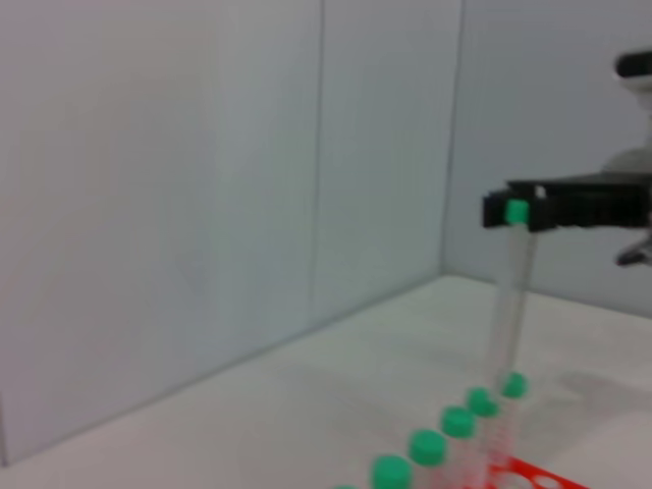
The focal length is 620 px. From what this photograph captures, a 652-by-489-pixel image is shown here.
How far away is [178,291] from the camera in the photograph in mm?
617

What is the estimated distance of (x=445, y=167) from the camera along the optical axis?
1.047 m

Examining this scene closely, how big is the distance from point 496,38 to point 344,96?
0.345 meters

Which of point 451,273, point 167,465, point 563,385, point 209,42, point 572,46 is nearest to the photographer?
point 167,465

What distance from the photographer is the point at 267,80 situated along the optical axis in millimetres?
665

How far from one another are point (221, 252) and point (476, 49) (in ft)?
1.940

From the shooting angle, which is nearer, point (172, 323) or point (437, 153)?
point (172, 323)

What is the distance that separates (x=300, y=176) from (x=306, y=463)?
339 mm

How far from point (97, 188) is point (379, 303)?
20.60 inches

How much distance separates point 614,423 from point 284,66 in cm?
50.1

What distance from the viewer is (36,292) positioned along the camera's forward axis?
498 millimetres

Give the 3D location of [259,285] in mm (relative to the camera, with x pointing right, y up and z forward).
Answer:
(-69, -45, 712)

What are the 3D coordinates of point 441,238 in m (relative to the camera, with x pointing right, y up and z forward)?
(0.214, 0.014, 1.086)

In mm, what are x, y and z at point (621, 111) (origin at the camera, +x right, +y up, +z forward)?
(434, 195, 898)

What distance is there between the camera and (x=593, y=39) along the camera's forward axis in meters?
0.902

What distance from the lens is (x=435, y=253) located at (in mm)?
1077

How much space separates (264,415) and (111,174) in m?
0.265

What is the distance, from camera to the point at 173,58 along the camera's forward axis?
56.2 cm

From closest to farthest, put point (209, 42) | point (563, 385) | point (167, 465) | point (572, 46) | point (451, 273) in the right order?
1. point (167, 465)
2. point (209, 42)
3. point (563, 385)
4. point (572, 46)
5. point (451, 273)

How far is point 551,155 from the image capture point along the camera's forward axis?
0.965 m

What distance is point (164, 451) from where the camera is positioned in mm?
532

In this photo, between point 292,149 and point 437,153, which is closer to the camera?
point 292,149

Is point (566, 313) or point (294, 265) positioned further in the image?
point (566, 313)
